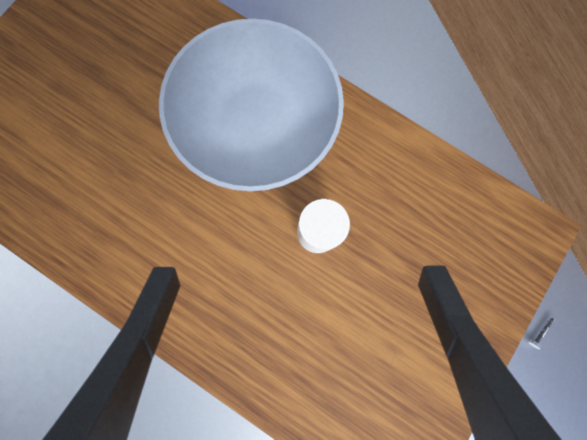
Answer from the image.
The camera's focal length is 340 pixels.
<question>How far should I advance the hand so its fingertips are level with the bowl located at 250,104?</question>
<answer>0.162 m.</answer>
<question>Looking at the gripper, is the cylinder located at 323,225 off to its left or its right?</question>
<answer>Right.</answer>
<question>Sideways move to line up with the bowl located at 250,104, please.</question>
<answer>Left by 0.035 m.</answer>
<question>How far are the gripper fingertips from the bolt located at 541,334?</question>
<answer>0.207 m.</answer>
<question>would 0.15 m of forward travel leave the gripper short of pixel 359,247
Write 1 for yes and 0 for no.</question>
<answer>0</answer>
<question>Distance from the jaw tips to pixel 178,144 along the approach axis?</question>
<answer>0.114 m.</answer>
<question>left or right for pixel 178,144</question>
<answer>Left.</answer>
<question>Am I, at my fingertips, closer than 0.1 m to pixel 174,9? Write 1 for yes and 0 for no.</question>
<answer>0</answer>
